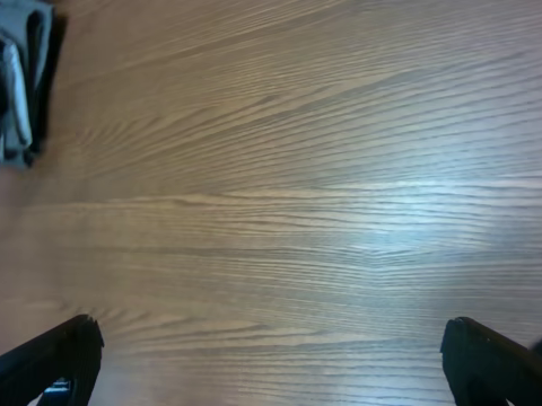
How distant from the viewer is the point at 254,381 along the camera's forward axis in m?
0.442

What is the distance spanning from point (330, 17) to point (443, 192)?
246mm

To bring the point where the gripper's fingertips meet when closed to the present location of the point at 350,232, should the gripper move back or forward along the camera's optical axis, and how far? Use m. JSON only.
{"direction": "forward", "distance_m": 0.312}

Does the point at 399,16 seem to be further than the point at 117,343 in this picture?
No

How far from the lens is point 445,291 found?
36.2 cm

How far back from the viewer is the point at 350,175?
0.412 m

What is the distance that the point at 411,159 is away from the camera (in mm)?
385

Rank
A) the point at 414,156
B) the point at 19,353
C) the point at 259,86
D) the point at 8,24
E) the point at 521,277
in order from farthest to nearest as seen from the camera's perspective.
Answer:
the point at 8,24 > the point at 259,86 > the point at 414,156 > the point at 521,277 > the point at 19,353

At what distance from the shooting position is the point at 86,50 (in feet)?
2.052

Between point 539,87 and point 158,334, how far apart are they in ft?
1.742

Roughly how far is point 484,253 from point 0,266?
0.791 metres

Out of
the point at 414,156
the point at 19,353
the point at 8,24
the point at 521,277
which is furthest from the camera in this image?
the point at 8,24

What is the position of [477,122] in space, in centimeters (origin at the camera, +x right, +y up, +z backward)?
(20.5, 8.0, -36.1)

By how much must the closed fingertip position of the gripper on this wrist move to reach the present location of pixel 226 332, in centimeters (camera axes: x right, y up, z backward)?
(-5.6, -13.0, -37.0)

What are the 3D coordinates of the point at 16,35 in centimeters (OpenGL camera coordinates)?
(-41.3, 27.2, -58.6)

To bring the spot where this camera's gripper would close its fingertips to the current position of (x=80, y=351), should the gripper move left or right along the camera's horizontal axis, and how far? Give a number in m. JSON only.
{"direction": "left", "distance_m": 0.045}

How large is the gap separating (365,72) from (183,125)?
25.7cm

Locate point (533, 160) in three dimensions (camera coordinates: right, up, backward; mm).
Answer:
(245, 40, -338)

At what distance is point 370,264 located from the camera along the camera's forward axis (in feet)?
1.293

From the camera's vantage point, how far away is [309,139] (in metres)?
0.436

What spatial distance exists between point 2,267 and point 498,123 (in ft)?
2.680

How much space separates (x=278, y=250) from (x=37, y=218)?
1.541ft

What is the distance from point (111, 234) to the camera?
0.565m

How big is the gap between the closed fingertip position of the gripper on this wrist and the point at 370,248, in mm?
320

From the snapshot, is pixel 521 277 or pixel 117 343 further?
pixel 117 343

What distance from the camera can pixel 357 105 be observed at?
1.361 ft

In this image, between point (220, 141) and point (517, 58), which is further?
point (220, 141)
